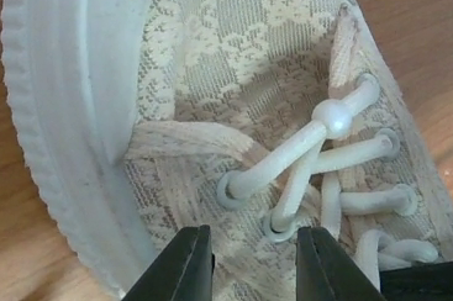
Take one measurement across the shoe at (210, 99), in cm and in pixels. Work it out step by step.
True size ≈ 9.6 cm
Edge pixels: (37, 186), (365, 22)
Size in the image = √((365 − 37)² + (186 − 22)²) = 367 px
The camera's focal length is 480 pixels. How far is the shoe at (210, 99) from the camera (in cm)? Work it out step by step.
Distance from the camera = focal length × true size / size in the image = 480 × 9.6 / 367 = 12.6 cm
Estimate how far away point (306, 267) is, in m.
0.082
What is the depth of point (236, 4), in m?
0.122
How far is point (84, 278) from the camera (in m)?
0.137
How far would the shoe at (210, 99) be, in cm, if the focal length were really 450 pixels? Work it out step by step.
Distance from the camera = focal length × true size / size in the image = 450 × 9.6 / 367 = 11.8 cm
